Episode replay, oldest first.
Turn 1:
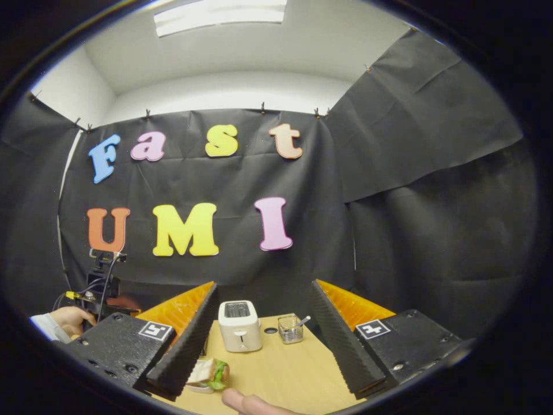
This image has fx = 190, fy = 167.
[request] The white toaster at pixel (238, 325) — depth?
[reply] 17.4 inches
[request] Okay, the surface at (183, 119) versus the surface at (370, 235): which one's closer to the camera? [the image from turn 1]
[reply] The surface at (370, 235)
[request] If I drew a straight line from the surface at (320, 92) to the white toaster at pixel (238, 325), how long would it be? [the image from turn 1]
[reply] 85.5 inches
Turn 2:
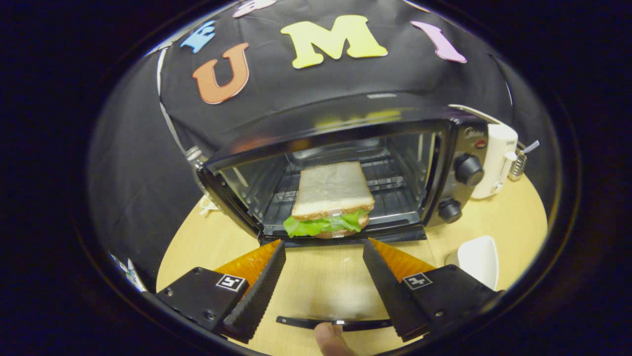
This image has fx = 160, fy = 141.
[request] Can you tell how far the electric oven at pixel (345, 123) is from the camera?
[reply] 5.5 inches
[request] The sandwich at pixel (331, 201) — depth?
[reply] 8.6 inches
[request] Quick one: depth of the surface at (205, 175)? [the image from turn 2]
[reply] 6.6 inches
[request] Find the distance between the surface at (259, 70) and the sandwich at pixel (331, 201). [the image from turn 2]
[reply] 22.0 inches
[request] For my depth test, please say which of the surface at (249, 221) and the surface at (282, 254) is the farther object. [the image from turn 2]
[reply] The surface at (249, 221)
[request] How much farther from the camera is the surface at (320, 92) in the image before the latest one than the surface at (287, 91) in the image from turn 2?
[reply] 42.6 inches
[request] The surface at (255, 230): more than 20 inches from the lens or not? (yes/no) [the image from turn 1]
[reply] Yes
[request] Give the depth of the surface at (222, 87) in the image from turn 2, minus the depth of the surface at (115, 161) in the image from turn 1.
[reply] -12.4 inches
